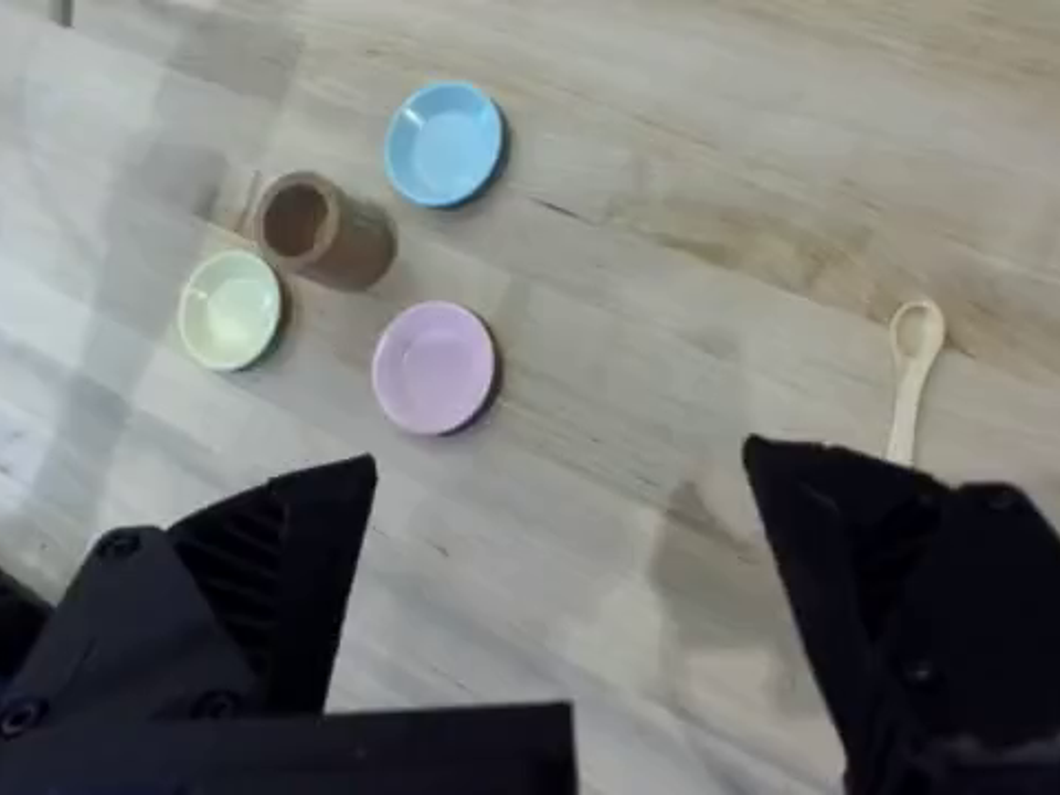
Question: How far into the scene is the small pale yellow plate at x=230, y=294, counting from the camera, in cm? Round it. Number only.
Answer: 54

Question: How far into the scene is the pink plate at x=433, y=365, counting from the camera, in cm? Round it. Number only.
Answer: 48

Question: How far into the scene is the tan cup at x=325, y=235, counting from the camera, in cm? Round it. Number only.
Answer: 45

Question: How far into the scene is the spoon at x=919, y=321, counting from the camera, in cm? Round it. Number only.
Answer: 40

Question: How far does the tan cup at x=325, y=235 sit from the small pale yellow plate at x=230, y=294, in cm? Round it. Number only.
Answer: 12

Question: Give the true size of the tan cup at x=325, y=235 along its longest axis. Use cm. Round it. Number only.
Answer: 8

